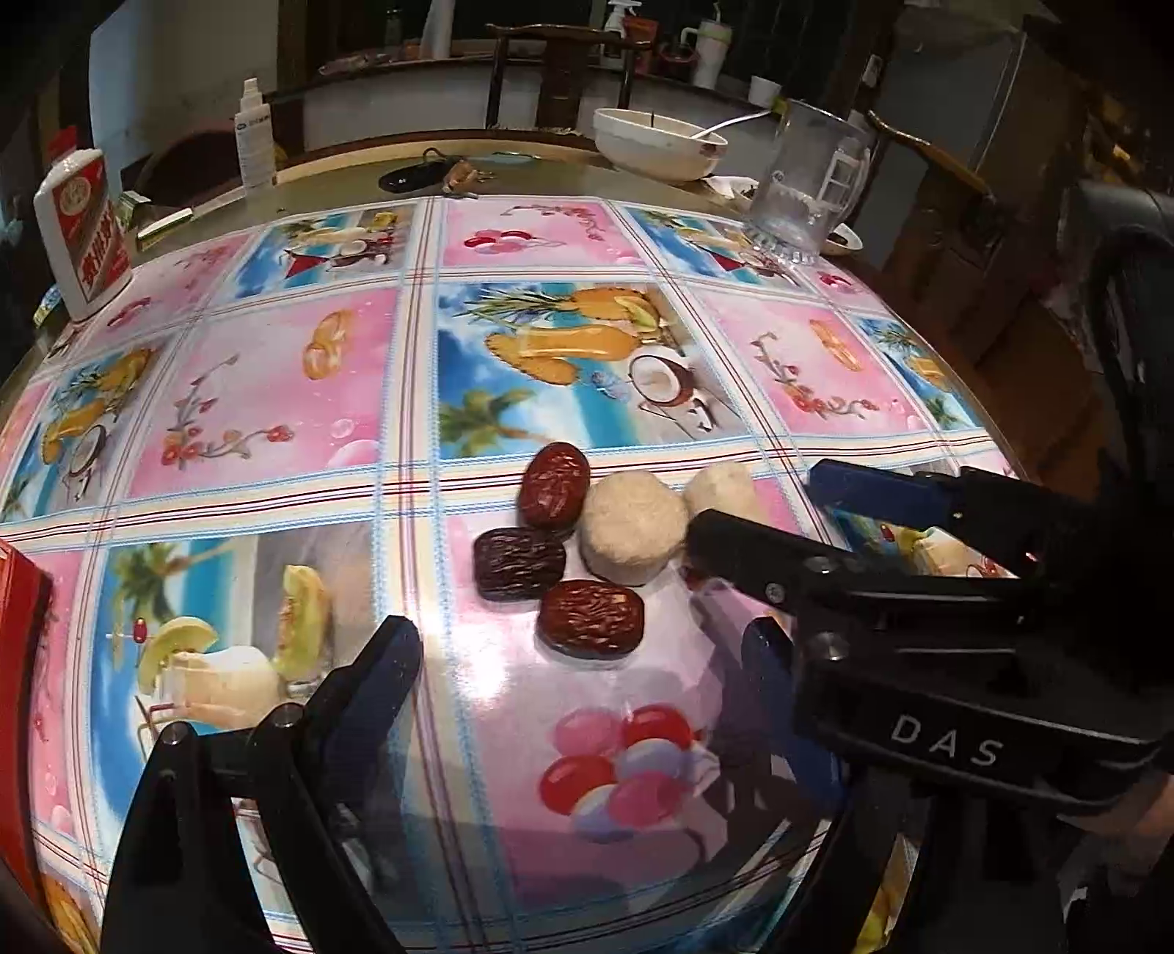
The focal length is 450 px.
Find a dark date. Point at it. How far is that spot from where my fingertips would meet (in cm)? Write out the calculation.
Where the fingertips would meet: pixel (581, 613), depth ≈ 13.1 cm
Dark date: pixel (515, 561), depth ≈ 12.1 cm
Forward = object depth - fingertip depth = 12.1 - 13.1 = -1.0 cm
Right of the fingertips ≈ -1.8 cm
Down from the fingertips ≈ -1.7 cm
Straight-line distance = √(forward² + right² + down²) = √((-1.0)² + (-1.8)² + (-1.7)²) = 2.7 cm
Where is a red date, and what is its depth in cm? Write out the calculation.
Location: (556, 481)
Opposite edges: (522, 477), (584, 494)
Apparent size = √((584 - 522)² + (494 - 477)²) = 64 px
Real size ≈ 2.0 cm
Depth = focal length · real size / apparent size = 450 · 2.0 / 64 = 14.1 cm
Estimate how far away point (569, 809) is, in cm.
9.8
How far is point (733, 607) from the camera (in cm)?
13.9
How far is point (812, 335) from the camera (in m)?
0.255
